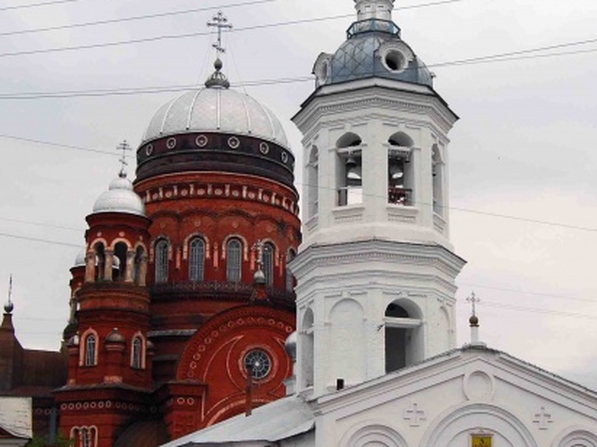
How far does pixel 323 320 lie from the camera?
1189 inches

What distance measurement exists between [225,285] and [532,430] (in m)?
23.8

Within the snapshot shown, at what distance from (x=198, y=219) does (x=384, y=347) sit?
23002mm

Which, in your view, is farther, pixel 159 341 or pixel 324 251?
pixel 159 341

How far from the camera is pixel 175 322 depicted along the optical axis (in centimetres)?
4922

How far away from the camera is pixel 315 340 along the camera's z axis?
99.7ft

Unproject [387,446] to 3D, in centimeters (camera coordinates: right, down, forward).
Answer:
(212, 532, 2703)

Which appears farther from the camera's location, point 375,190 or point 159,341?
point 159,341

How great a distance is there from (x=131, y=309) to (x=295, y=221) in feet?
33.7

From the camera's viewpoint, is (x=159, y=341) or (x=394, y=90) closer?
(x=394, y=90)

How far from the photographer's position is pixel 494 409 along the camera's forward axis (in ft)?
91.5

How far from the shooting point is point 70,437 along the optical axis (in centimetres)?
4520

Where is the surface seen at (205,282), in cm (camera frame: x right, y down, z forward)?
(-407, 259, 5019)

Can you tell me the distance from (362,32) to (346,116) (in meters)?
3.02

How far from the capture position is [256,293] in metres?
46.8

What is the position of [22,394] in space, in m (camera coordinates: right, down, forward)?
(-12.94, 8.02, 53.98)

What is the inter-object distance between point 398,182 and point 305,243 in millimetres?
3115

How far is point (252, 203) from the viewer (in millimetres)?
52310

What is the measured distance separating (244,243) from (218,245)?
119 cm

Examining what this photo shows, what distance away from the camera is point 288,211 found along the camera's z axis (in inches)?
2109

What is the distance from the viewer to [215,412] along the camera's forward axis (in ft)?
143
